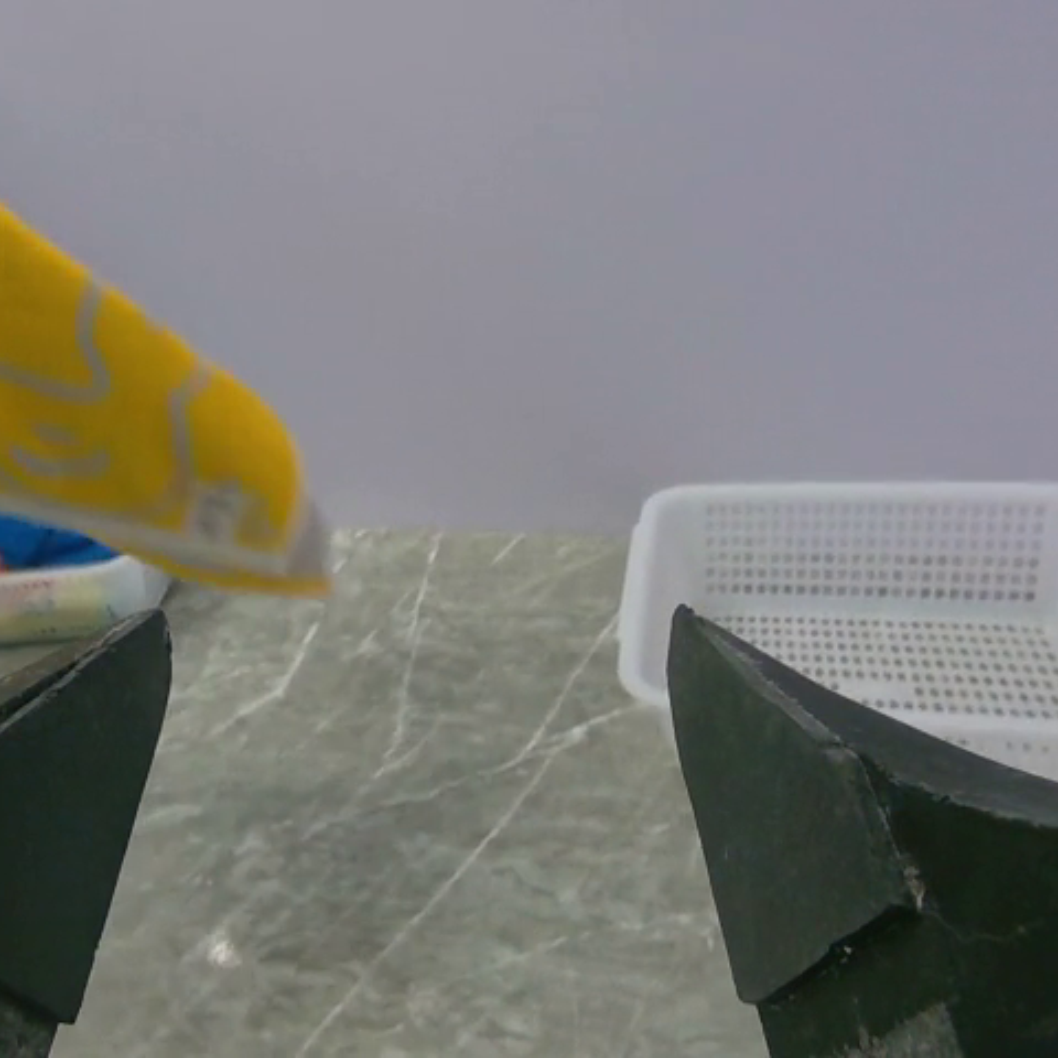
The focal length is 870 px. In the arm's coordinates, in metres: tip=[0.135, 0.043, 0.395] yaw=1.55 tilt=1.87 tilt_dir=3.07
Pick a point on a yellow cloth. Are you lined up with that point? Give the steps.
Yellow cloth: at (27, 395)
Spot straight below the gripper: below the picture
Gap right in the picture ≈ -0.224 m
Gap up in the picture ≈ 0.291 m
Picture right, in the arm's axes = (cos(yaw), sin(yaw)) = (cos(1.55), sin(1.55)) = (0.021, 1.000)
Picture up, in the arm's axes = (-sin(yaw), cos(yaw)) = (-1.000, 0.021)
Move = gap right * picture right + gap up * picture up = -0.224 * (0.021, 1.000) + 0.291 * (-1.000, 0.021) = (-0.296, -0.218) m
New position = tip + move = (0.135, 0.043) + (-0.296, -0.218) = (-0.161, -0.175) m
Distance to move = sqrt((-0.296)^2 + (-0.218)^2) = 0.368 m
Lined up (within 0.02 m)? 0.368 >= 0.02, so no
